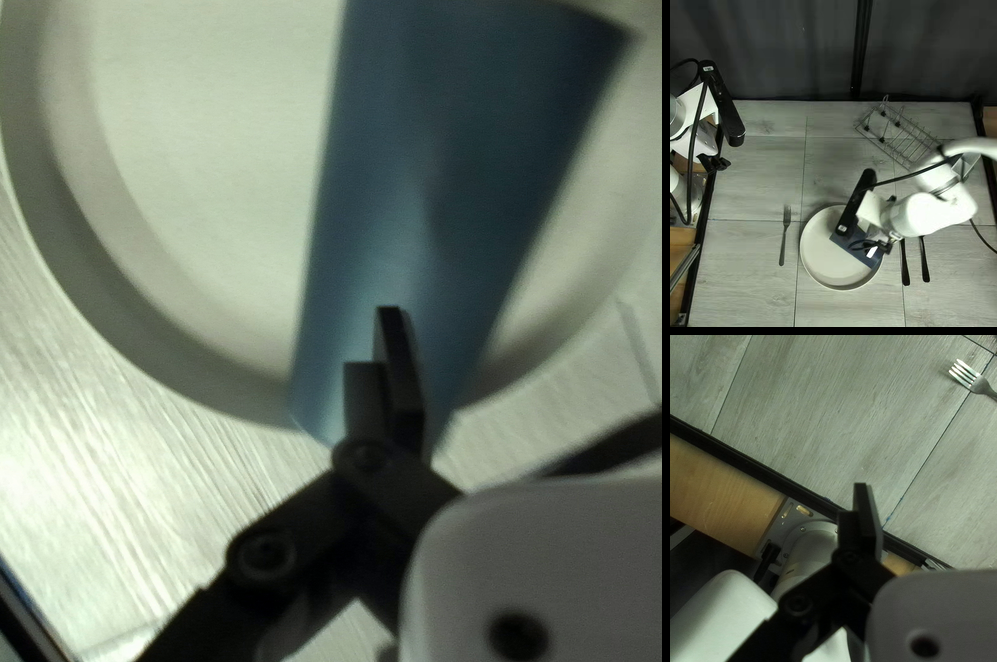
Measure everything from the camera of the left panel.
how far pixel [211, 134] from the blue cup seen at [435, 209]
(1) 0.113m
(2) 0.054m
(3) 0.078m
1
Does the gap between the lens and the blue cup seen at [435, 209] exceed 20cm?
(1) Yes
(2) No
2
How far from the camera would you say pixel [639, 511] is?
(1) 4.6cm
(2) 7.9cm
2
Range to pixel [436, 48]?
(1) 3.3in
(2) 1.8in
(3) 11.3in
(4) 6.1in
4
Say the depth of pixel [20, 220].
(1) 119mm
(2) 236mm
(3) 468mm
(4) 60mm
2
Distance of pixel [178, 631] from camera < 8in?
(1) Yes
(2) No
1
